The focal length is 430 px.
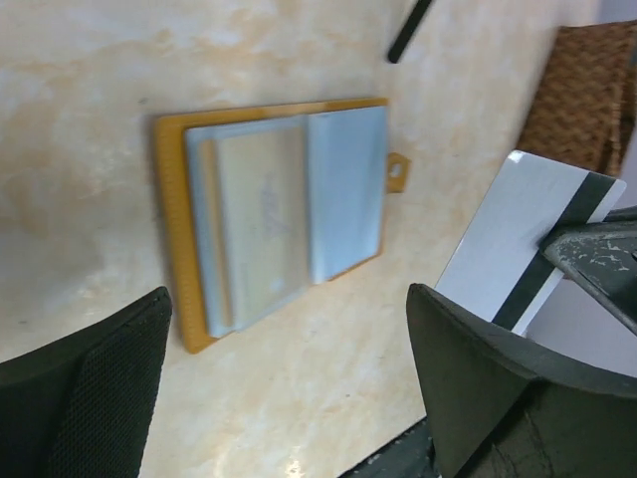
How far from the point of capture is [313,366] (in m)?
0.278

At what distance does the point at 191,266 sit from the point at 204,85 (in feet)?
0.249

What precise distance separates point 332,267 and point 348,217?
0.031 meters

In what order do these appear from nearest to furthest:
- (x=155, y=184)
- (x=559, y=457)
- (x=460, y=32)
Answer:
(x=559, y=457) → (x=155, y=184) → (x=460, y=32)

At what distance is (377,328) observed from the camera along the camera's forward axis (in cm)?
33.5

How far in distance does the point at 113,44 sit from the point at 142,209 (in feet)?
0.197

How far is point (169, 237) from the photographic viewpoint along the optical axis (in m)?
0.171

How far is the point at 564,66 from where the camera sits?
0.506 m

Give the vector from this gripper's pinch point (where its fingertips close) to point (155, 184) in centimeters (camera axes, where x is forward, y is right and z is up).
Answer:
(1.9, -5.6, 4.1)

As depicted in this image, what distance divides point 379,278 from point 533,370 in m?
0.242

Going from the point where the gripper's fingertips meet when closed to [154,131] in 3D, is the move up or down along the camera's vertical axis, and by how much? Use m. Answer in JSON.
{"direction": "up", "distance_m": 0.061}

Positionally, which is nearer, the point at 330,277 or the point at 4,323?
the point at 4,323

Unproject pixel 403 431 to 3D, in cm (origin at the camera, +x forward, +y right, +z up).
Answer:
(42.1, 8.2, -18.7)

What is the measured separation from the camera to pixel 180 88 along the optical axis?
0.548ft

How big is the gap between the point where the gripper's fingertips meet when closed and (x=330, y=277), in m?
0.110

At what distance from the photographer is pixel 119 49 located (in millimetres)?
146

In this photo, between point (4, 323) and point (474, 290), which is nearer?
point (4, 323)

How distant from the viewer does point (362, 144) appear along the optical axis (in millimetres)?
248

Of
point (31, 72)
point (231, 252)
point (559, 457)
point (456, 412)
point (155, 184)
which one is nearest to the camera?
point (559, 457)

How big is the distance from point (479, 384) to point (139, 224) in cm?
13.2

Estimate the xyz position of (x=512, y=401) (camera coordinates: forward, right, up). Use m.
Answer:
(0.081, 0.036, -0.030)

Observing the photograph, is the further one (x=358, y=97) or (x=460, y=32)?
(x=460, y=32)

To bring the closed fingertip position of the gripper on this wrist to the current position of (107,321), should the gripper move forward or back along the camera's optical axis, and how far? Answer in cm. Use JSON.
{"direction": "back", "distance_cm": 4.2}

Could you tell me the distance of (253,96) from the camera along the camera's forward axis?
19.7 cm

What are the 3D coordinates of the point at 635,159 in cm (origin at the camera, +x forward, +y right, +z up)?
(69.0, 48.8, 12.2)

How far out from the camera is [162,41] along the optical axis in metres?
0.158

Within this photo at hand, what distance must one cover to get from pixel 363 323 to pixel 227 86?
0.198 m
